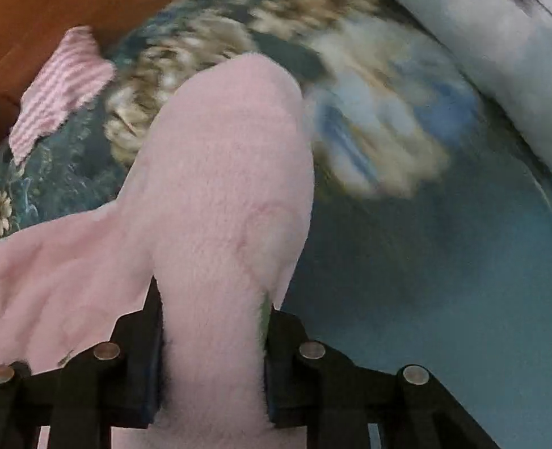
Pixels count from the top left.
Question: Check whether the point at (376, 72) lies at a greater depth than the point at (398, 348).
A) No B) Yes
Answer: B)

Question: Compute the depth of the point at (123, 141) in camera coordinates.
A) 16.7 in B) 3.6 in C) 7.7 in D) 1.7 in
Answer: A)

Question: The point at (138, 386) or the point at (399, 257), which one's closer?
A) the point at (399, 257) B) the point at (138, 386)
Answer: B)

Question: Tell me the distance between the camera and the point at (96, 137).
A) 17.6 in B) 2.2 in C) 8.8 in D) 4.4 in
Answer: A)

